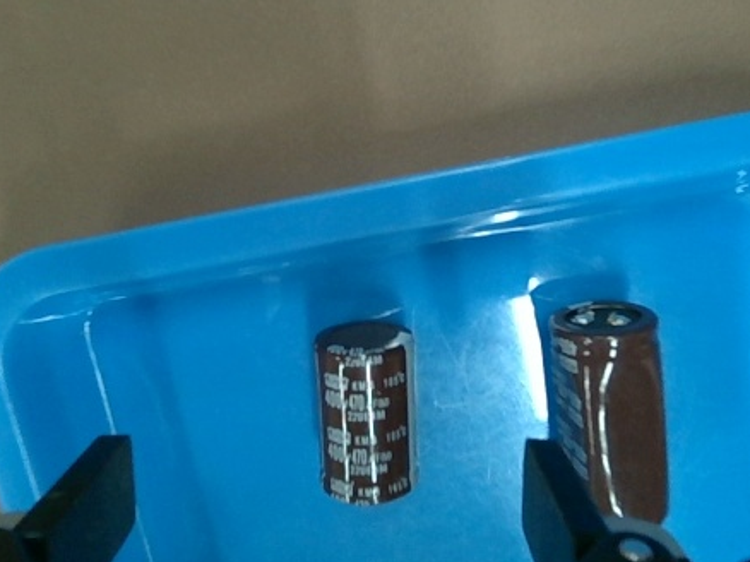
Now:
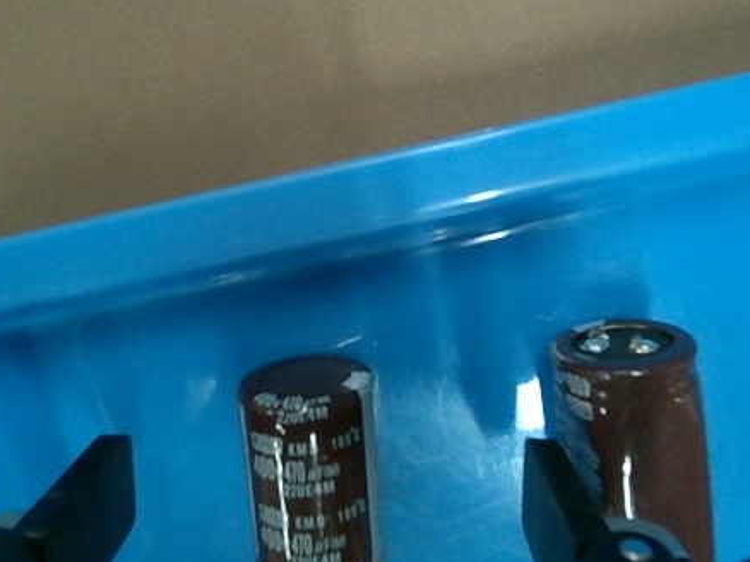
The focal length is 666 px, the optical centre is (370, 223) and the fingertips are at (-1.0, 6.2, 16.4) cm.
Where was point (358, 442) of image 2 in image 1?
[403, 383]
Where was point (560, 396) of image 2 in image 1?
[555, 356]
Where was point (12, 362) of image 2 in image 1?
[140, 315]
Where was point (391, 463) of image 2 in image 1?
[423, 407]
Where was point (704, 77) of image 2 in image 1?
[667, 123]
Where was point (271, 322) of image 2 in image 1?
[337, 293]
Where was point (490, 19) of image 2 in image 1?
[511, 69]
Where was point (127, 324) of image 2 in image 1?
[228, 289]
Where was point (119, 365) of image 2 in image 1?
[221, 320]
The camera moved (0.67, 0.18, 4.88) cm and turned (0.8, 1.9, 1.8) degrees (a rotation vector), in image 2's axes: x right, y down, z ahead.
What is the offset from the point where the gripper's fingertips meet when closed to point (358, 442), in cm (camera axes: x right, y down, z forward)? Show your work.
Match in image 1: (403, 383)
Lens distortion: small
Without the rotation = (403, 383) rotated by (-0.8, -1.9, -1.8) degrees = (386, 392)
Shift in y = 392 - 442 = -50 px
Pixels from centre = 392 - 223 = 169 px
Depth = (focal length * move down - pixels from centre * move ahead) / shift = (666 * 0.18 - 169 * 4.88) / (-50) = (119.88 - 824.72) / (-50) = -704.84 / (-50) = 14.1 cm
Right of the camera = (x - centre x) * depth / focal length = (358 - 370) * 14.1 / 666 = -0.3 cm
Down from the camera = (y - centre y) * depth / focal length = (442 - 223) * 14.1 / 666 = 4.6 cm
From the fingertips = (right, down, depth) - fingertips = (-0.3, 4.6, 14.1) - (-1.0, 6.2, 16.4) = (0.7, -1.6, -2.3) cm
Between the fingers? maybe
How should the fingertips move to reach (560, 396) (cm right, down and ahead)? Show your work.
Match in image 1: (555, 356)
Lens distortion: small
Without the rotation = (555, 356) rotated by (-0.8, -1.9, -1.8) degrees = (536, 359)
Shift in y = 359 - 396 = -37 px
Pixels from centre = 359 - 223 = 136 px
Depth = (focal length * move down - pixels from centre * move ahead) / shift = (666 * 0.18 - 136 * 4.88) / (-37) = (119.88 - 663.68) / (-37) = -543.8 / (-37) = 14.7 cm
Right of the camera = (x - centre x) * depth / focal length = (560 - 370) * 14.7 / 666 = 4.2 cm
Down from the camera = (y - centre y) * depth / focal length = (396 - 223) * 14.7 / 666 = 3.8 cm
From the fingertips = (right, down, depth) - fingertips = (4.2, 3.8, 14.7) - (-1.0, 6.2, 16.4) = (5.2, -2.4, -1.7) cm
Between the fingers? no
